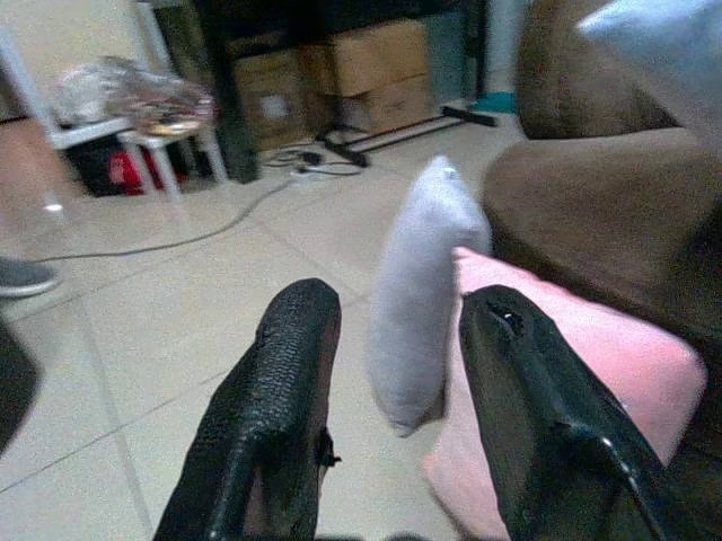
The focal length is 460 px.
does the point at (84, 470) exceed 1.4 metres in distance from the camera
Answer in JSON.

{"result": false}

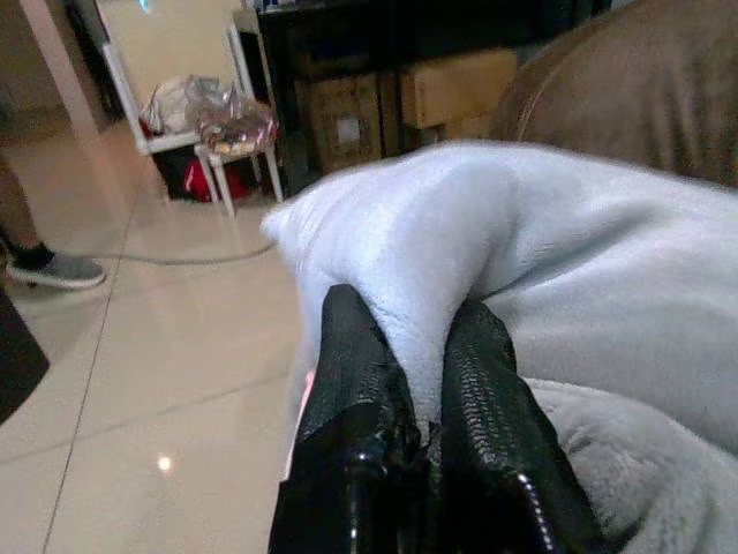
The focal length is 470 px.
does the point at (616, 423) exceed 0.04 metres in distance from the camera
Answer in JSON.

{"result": true}

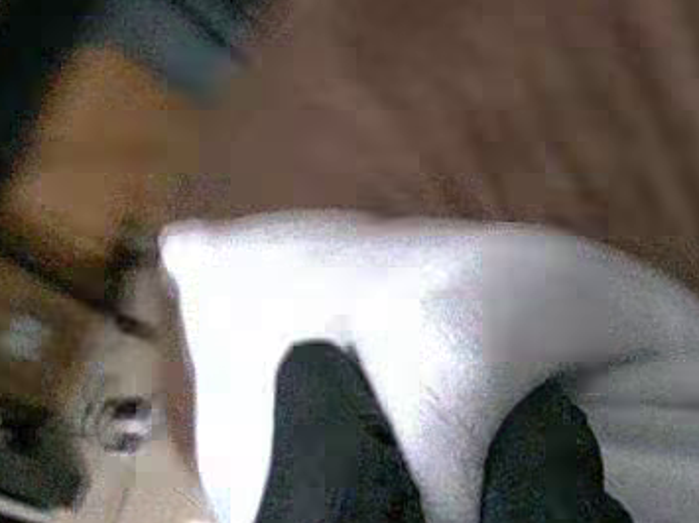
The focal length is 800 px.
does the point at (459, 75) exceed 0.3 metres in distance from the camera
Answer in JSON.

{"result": true}

